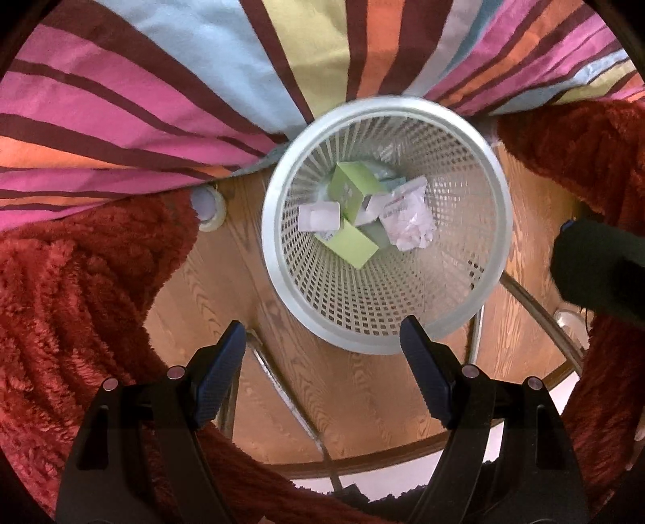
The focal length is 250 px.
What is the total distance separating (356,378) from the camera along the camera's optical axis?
1.803 feet

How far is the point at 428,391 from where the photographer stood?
7.5cm

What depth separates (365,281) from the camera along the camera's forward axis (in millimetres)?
358

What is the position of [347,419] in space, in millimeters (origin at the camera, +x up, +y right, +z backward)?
(-451, 73, -607)

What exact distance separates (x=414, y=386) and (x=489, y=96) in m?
0.647

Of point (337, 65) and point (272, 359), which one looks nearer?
point (337, 65)

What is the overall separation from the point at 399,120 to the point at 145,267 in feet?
0.861

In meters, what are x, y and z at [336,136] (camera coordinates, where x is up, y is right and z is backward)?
(0.115, 0.013, -0.205)

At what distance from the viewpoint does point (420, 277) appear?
0.325 m

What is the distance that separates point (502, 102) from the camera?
166mm

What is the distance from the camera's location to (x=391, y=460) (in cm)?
64.1

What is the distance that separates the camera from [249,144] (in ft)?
0.620

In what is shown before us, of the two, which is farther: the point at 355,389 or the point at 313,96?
the point at 355,389

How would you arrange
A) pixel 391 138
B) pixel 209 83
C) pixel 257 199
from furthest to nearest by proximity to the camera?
pixel 257 199, pixel 391 138, pixel 209 83

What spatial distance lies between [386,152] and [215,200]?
0.278m

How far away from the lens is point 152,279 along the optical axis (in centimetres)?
18.6

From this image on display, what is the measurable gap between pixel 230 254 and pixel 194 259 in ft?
0.267
